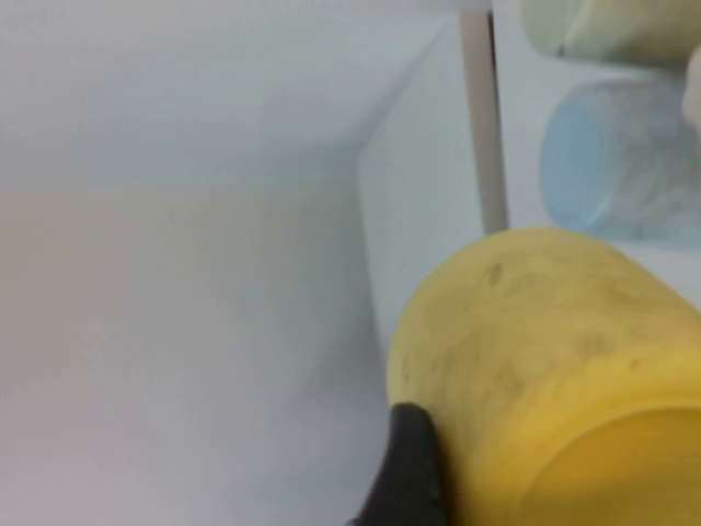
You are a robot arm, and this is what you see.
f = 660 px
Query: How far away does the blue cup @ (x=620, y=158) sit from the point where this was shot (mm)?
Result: ~230 mm.
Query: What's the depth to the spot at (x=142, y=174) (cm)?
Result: ~111.9 cm.
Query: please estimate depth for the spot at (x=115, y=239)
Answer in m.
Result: ~1.136 m.
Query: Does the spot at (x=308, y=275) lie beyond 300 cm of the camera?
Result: No.
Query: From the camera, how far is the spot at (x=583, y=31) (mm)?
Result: ~253 mm.
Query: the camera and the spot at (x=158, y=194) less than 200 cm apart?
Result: Yes.
